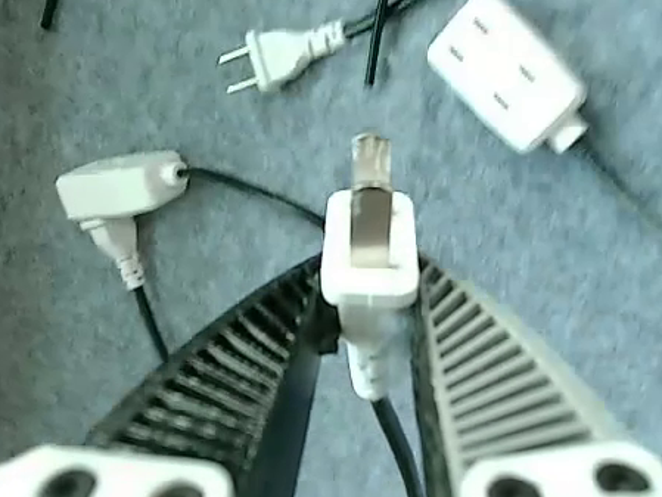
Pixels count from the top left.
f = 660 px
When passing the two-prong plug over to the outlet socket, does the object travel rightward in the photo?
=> yes
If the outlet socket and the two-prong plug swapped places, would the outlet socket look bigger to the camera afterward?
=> yes
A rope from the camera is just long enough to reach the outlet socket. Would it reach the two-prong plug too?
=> yes
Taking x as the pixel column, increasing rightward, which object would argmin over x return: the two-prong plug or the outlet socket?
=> the two-prong plug
